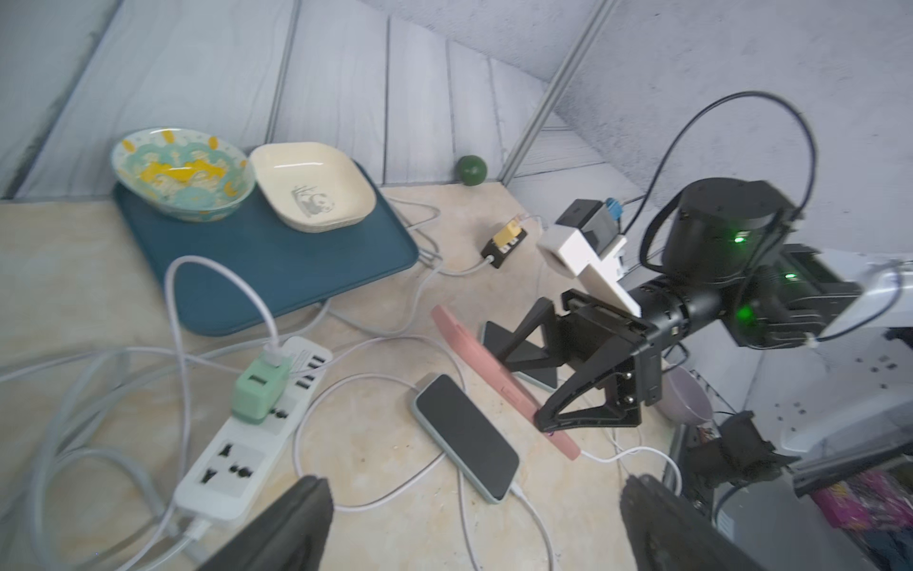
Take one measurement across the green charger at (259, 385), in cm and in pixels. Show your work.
Real span ≈ 4.8 cm
Edge pixels: (238, 417), (273, 366)
Span in pixels = √((273 − 238)² + (417 − 366)²) = 62 px
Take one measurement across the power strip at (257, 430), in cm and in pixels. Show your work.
Real span ≈ 4.7 cm
Edge pixels: (232, 416), (283, 445)
Span in pixels = √((283 − 232)² + (445 − 416)²) = 59 px
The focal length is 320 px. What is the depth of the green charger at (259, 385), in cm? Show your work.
Depth = focal length × real span / span in pixels = 320 × 4.8 / 62 = 24.8 cm
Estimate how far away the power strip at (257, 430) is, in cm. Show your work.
Depth = focal length × real span / span in pixels = 320 × 4.7 / 59 = 25.5 cm
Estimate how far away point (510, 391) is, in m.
0.23
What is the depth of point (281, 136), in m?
0.45
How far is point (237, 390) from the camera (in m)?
0.24
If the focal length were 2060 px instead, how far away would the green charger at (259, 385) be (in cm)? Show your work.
Depth = focal length × real span / span in pixels = 2060 × 4.8 / 62 = 159.5 cm
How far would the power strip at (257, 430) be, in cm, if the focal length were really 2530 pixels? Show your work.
Depth = focal length × real span / span in pixels = 2530 × 4.7 / 59 = 201.5 cm
